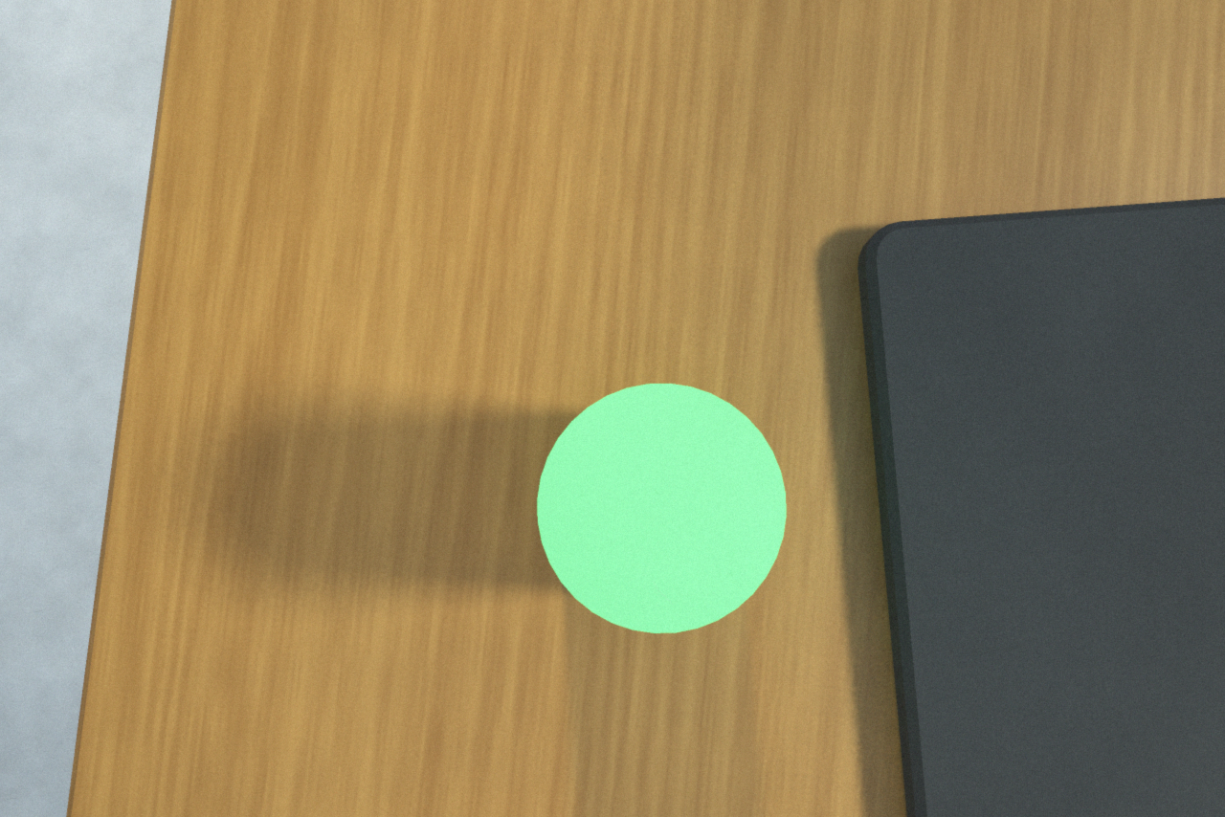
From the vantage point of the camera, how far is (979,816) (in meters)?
0.244

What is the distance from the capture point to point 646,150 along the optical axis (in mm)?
266

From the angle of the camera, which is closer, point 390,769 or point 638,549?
point 638,549

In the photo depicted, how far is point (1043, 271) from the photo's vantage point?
252mm

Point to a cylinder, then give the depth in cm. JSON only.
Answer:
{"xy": [661, 508], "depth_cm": 18.5}

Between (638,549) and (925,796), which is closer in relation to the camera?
(638,549)

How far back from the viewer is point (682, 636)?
0.846ft

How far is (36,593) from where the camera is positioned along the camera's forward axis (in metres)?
0.947

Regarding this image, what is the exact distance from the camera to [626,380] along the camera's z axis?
262 mm

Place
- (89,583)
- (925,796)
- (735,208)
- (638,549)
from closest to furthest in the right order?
(638,549) < (925,796) < (735,208) < (89,583)

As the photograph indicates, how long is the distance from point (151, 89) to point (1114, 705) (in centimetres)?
94.6

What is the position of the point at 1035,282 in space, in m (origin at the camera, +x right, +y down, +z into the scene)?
(0.093, -0.028, 0.251)

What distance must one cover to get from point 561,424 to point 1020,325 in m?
0.104

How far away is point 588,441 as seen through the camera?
18.6 centimetres

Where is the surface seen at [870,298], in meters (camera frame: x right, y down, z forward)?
(0.057, -0.024, 0.253)

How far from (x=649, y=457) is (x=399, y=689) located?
0.343 ft

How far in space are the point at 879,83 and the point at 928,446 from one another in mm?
86

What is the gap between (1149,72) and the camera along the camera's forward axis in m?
0.267
